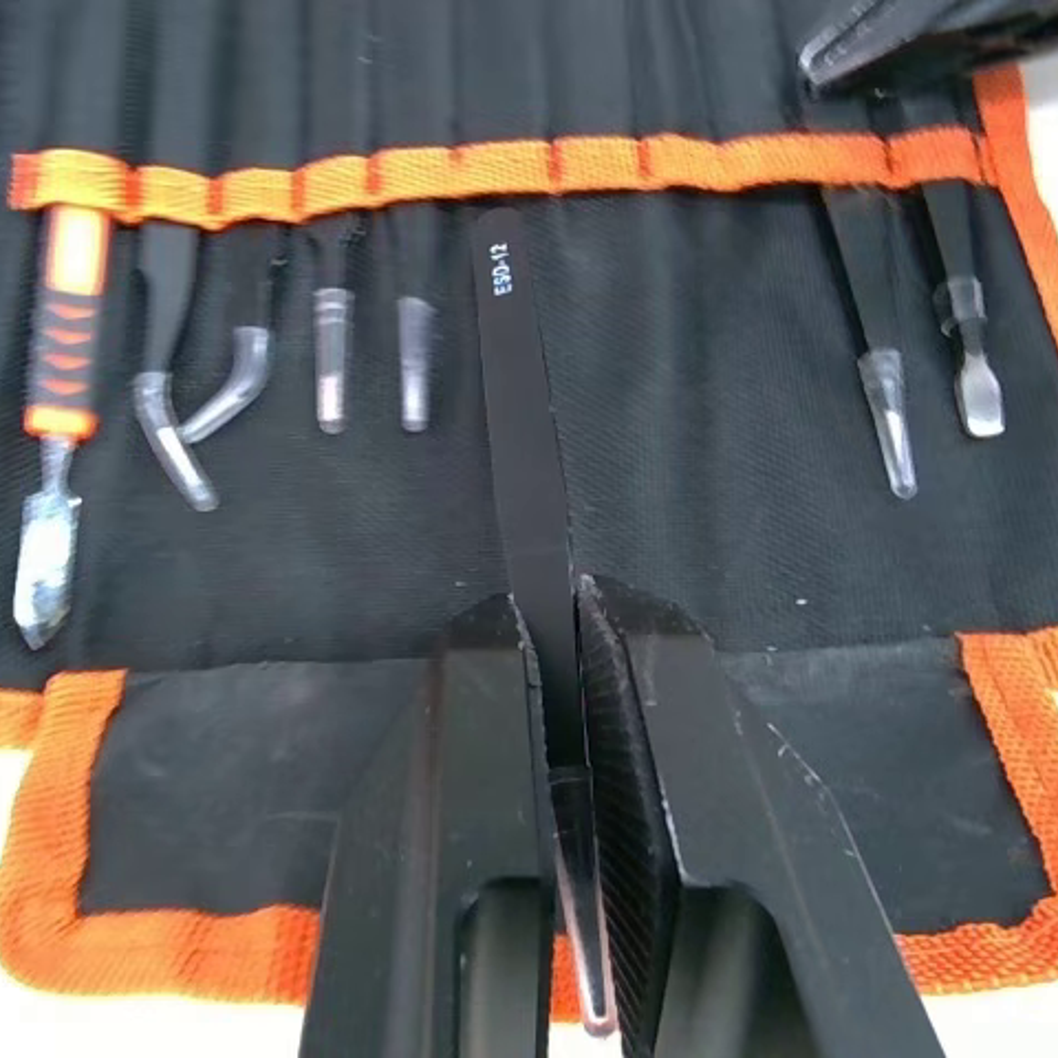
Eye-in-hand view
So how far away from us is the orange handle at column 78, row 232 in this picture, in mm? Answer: 153 mm
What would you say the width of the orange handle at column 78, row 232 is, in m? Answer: 0.010 m
